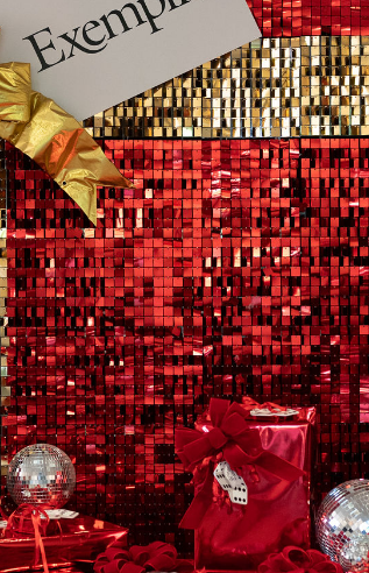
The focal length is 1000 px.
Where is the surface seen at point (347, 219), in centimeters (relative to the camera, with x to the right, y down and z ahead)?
(37, -15, 231)

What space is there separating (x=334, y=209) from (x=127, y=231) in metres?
0.47

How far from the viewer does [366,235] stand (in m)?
2.31

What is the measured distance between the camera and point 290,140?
7.56 ft

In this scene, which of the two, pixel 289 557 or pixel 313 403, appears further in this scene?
pixel 313 403

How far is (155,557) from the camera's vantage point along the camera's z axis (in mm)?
1780

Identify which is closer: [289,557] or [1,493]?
[289,557]

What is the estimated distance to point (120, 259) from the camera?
2273 mm

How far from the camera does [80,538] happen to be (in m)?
1.84

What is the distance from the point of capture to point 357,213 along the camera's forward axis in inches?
90.9

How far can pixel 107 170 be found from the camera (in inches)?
87.8

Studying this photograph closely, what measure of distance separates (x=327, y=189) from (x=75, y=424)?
0.78m

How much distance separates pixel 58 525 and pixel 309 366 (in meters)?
0.73

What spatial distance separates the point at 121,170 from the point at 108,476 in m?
0.70

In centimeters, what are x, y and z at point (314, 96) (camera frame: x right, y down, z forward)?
(29, -43, 231)

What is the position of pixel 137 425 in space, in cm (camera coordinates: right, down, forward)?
(-11, 32, 226)

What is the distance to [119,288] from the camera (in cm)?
227

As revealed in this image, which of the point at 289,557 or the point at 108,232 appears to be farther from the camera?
the point at 108,232

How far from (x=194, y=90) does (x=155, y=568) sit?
1078 mm

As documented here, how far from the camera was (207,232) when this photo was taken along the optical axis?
2.28 metres

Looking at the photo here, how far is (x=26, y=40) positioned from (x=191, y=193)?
0.50 metres
